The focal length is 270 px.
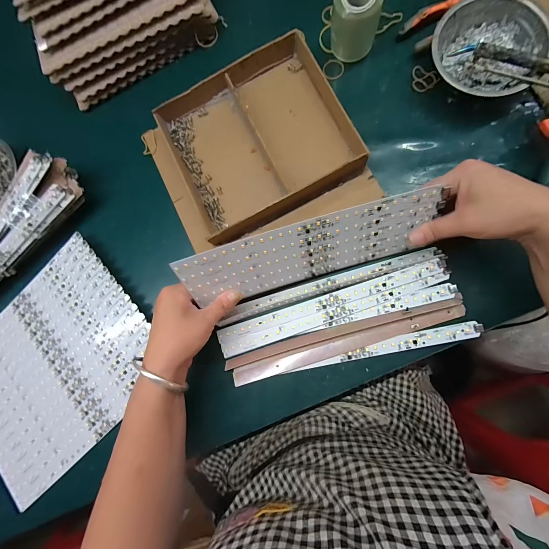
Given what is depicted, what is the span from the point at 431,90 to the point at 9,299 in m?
0.657

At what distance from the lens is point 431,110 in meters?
0.345

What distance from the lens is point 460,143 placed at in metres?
0.334

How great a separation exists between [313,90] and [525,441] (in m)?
0.888

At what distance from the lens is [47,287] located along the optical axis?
0.382 meters

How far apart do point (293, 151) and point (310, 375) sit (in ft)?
0.967

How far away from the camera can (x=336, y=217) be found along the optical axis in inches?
10.61

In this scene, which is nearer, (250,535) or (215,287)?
(250,535)

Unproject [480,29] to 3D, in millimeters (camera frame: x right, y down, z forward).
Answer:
(258, -307, 333)

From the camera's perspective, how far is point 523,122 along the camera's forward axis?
326mm

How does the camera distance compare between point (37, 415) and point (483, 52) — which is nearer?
point (483, 52)

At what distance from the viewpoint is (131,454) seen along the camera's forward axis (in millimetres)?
258

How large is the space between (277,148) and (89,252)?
298 millimetres

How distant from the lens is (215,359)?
1.112 feet

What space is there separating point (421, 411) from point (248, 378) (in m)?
0.267

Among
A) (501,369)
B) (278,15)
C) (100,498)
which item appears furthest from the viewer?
(501,369)

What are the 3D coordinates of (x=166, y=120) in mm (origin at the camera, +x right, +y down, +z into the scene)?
(-153, -218, 377)

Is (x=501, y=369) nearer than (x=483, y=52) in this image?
No

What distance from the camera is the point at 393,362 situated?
0.314 meters

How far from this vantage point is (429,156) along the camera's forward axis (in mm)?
336

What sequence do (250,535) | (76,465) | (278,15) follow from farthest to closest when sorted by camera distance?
(278,15), (76,465), (250,535)

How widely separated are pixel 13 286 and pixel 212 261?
34.8cm

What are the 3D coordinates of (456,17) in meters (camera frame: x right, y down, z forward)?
(0.219, -0.309, 0.320)
